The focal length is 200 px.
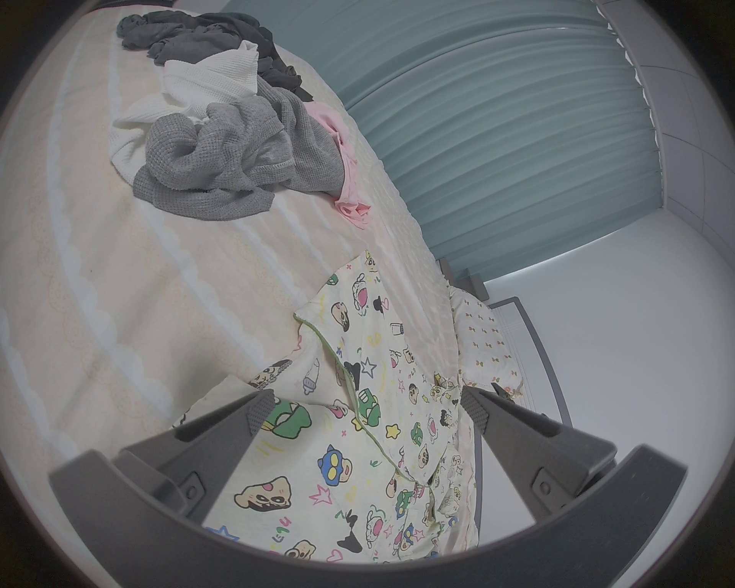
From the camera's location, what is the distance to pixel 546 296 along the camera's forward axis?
1084 mm

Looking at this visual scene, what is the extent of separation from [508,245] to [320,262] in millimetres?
1663

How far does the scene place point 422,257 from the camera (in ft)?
2.963

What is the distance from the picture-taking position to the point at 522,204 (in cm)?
112.5

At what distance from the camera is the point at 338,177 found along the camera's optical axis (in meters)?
0.292

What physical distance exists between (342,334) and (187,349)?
0.159 meters

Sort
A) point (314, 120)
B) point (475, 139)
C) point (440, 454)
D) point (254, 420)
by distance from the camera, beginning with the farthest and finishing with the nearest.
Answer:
point (475, 139) > point (440, 454) > point (314, 120) > point (254, 420)

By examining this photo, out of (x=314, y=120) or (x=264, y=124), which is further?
(x=314, y=120)

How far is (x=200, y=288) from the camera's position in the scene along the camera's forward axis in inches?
5.10

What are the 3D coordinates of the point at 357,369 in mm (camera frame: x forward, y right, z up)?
(239, -10, -94)

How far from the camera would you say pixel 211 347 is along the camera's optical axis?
4.87 inches

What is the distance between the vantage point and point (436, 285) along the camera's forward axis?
0.957m

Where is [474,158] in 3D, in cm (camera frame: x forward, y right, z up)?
(103.6, 70.8, 88.3)

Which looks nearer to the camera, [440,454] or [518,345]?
[440,454]

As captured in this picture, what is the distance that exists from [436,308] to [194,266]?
783mm

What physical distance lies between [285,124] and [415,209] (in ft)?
4.332

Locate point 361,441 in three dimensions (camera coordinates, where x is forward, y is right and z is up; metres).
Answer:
(0.207, -0.006, -0.180)

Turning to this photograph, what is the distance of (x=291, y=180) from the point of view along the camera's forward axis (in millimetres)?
253

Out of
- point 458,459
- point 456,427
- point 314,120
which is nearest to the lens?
point 314,120

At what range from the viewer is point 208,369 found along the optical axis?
0.381 feet

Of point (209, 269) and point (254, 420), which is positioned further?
point (209, 269)

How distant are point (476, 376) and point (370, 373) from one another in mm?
742

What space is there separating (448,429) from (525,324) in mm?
1030
